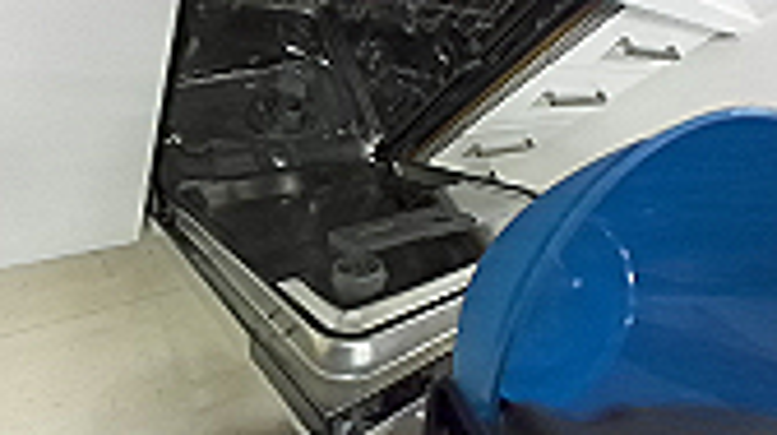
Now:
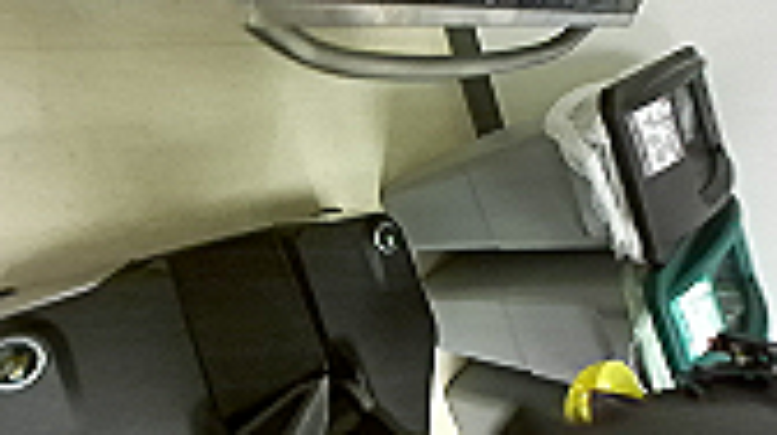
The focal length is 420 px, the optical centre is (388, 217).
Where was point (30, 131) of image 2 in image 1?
[131, 373]
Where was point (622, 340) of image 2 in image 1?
out of view
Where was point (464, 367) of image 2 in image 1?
out of view
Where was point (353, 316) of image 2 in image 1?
out of view
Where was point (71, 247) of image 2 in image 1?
out of view
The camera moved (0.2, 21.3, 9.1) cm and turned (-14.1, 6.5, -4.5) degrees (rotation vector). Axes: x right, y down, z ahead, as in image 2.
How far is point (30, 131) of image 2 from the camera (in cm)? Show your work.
In image 1: (131, 373)
Lens distortion: small
Corrected for the turn = (131, 373) rotated by (14.1, -6.5, 4.5) degrees = (69, 248)
Parallax in y = 248 - 131 = 117 px
Pixels from centre = 248 - 217 = 31 px
Depth = (focal length · move down - pixels from centre · move ahead) / parallax = (420 · 21.3 - 31 · 9.1) / 117 = (8946 - 282.1) / 117 = 8663.9 / 117 = 74.1 cm
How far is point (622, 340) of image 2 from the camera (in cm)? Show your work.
In image 1: out of view, so can't triangulate
Estimated depth ≈ 72.4 cm
